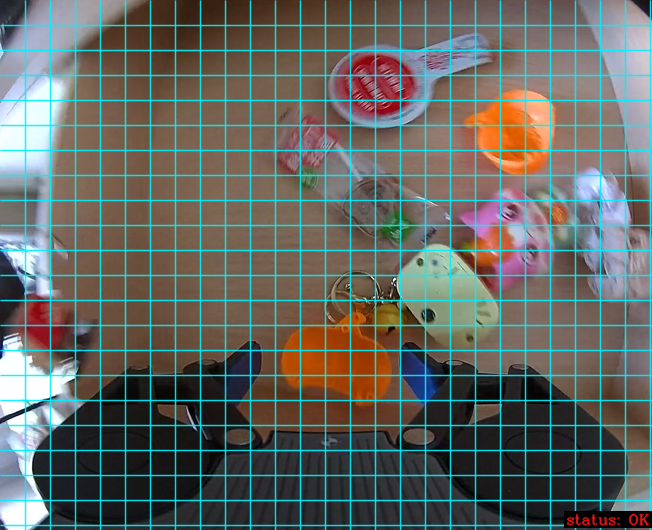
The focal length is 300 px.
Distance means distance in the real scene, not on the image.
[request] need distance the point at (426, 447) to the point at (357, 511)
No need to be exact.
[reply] 22 mm
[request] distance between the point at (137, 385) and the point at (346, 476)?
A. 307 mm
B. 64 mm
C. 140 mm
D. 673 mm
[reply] B
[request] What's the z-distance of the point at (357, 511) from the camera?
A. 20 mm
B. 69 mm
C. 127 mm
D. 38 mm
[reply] D
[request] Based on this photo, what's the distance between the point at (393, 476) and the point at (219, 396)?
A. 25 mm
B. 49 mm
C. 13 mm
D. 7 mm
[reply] B
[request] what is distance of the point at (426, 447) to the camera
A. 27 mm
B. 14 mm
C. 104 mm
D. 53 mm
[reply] D
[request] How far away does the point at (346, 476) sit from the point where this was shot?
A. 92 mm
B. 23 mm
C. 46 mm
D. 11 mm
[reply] C
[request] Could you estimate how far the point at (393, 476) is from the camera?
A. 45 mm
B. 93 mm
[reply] A
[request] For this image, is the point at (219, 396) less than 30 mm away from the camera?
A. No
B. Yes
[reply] A
